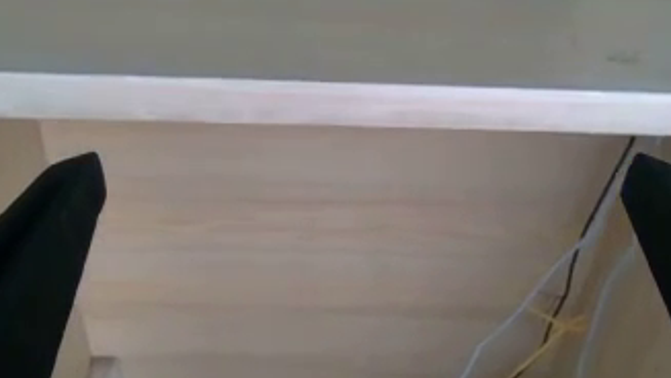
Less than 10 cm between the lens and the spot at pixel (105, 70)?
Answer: No
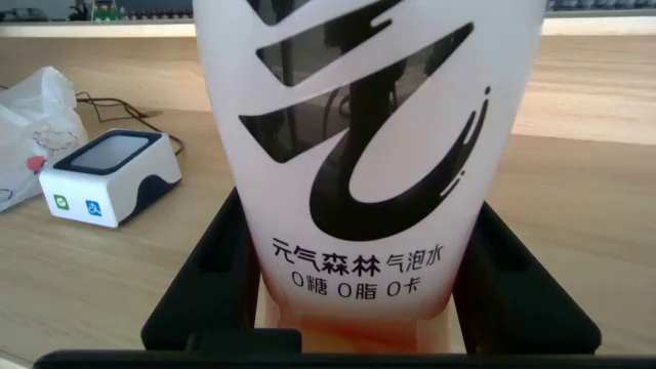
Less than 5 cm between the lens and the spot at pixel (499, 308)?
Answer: No
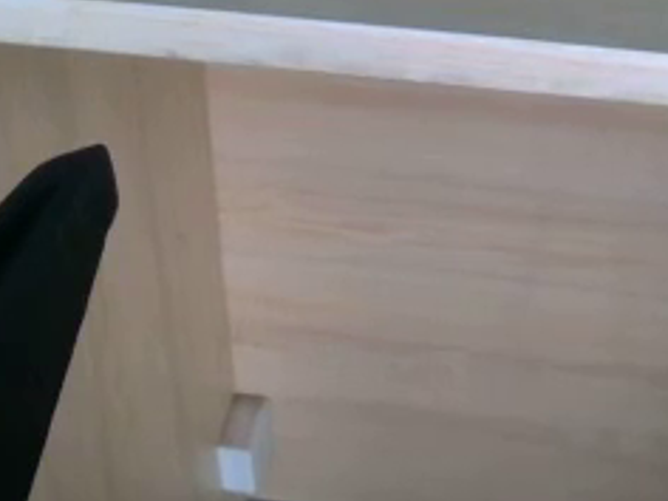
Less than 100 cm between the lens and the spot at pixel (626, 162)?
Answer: Yes
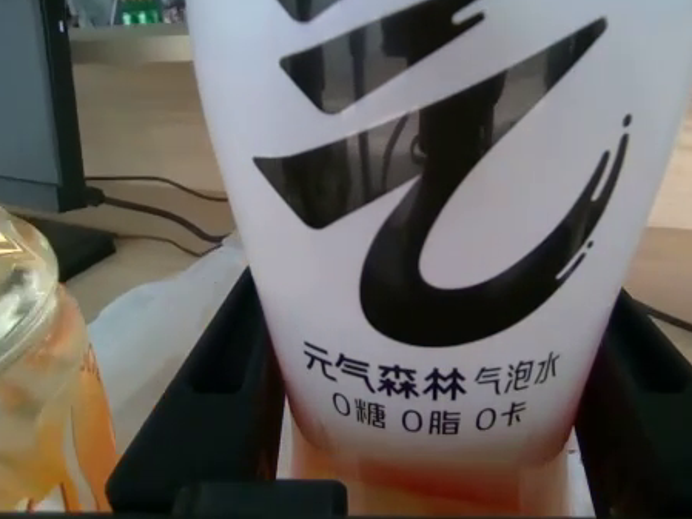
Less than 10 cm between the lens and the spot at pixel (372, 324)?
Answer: Yes
